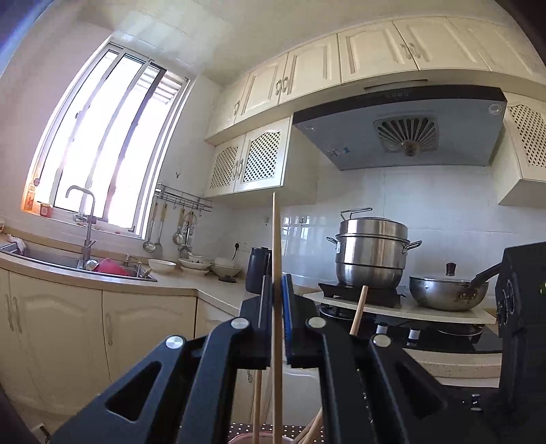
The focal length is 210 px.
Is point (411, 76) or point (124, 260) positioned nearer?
point (411, 76)

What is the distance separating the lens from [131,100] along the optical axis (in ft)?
3.42

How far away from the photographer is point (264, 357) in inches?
2.59

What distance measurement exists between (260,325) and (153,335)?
0.86 m

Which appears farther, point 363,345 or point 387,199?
point 387,199

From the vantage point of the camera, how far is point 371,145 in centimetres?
85.0

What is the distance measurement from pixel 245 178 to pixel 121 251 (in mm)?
887

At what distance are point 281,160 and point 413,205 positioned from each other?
2.335 ft

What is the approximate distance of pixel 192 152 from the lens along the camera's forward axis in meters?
1.40

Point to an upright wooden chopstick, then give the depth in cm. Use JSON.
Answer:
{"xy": [276, 236], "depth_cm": 14.3}

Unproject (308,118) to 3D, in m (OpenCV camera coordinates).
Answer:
(0.132, -0.434, 0.742)

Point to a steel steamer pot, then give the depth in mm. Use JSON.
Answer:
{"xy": [370, 253], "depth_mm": 631}

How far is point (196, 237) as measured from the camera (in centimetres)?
144.2

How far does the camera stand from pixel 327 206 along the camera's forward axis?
1.19 metres

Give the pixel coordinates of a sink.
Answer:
(61, 261)

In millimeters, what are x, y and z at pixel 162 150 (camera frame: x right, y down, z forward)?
(-780, -545, 1249)

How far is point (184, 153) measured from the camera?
1.35 metres

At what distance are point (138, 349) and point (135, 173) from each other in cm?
110.6

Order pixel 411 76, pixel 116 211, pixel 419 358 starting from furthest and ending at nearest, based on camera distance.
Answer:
pixel 116 211 → pixel 411 76 → pixel 419 358

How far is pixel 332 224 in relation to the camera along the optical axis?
115.9 centimetres
